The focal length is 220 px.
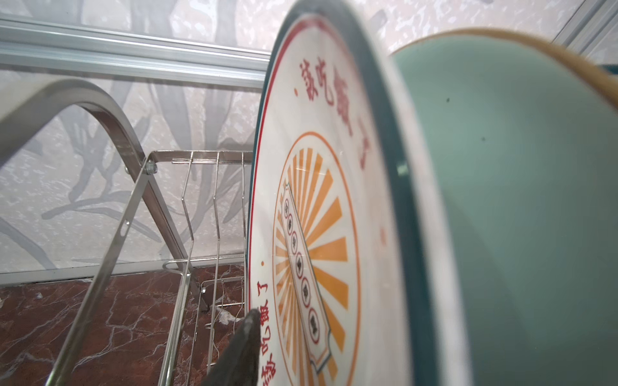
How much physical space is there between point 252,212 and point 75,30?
0.747ft

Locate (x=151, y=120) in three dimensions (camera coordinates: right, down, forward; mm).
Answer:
(-199, -92, 287)

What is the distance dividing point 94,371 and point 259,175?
1.401 ft

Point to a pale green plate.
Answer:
[519, 200]

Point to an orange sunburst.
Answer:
(317, 217)

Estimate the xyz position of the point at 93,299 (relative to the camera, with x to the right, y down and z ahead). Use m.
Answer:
(-0.116, 0.054, 0.120)

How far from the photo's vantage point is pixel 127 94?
0.859ft

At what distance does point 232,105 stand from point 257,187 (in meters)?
0.157

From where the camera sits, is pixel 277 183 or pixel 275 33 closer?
pixel 277 183

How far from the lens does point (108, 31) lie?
20.9 cm

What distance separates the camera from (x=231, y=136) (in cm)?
32.5

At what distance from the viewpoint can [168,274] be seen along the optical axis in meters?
0.450

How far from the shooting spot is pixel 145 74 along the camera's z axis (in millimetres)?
219

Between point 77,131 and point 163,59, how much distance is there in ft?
0.556

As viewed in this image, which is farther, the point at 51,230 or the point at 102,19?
the point at 51,230

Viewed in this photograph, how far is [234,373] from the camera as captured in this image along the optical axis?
62 millimetres

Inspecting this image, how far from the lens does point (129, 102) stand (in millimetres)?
268

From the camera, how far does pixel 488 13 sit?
0.270m

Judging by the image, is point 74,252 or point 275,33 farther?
point 74,252
